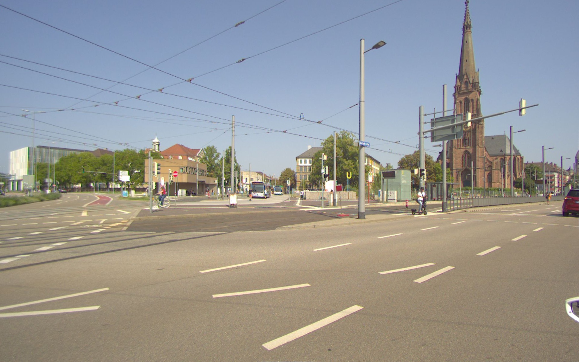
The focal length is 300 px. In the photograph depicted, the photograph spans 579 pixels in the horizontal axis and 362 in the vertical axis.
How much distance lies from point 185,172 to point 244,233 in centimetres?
5623

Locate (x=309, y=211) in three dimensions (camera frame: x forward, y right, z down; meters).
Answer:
(21.13, 1.26, 1.90)

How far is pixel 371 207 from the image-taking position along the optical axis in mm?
26353

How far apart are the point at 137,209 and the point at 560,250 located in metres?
21.6

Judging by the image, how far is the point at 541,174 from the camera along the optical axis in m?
48.7

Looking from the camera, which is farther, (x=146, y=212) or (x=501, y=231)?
(x=146, y=212)

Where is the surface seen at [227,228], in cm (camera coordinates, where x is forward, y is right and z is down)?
(1162, -253, 170)

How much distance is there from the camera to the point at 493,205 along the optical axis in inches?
1117

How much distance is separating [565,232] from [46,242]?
1623 centimetres

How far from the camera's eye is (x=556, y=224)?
1209 centimetres

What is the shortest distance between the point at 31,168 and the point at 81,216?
121ft

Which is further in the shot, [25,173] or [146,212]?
[25,173]

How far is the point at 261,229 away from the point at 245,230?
0.56m

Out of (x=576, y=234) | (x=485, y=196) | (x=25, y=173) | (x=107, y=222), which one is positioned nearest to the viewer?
(x=576, y=234)

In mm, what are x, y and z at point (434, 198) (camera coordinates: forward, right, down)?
(41552, 19957, 2093)

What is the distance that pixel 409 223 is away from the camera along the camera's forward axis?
12.7 metres

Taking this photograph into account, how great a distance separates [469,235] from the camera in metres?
9.29

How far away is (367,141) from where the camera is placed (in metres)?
15.6

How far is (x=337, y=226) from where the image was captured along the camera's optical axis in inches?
476

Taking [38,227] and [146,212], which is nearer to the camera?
[38,227]

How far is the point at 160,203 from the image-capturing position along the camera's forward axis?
25567 millimetres

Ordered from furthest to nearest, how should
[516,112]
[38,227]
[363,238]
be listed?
[516,112] > [38,227] > [363,238]

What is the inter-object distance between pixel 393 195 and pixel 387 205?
9.88 m
